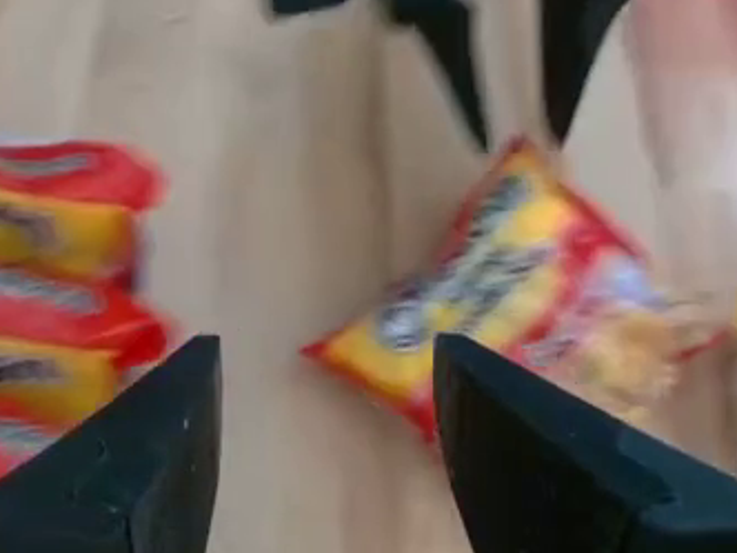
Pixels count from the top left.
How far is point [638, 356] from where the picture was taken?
It's about 303 mm away.
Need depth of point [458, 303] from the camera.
It's 281 mm away.
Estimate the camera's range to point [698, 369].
339 mm, roughly.
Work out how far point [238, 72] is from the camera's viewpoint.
Looks like 326 mm.
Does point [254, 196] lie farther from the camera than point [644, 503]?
Yes.
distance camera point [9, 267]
164 mm, roughly.
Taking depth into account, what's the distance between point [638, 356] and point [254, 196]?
Just about 167 mm.
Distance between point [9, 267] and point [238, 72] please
~189 mm
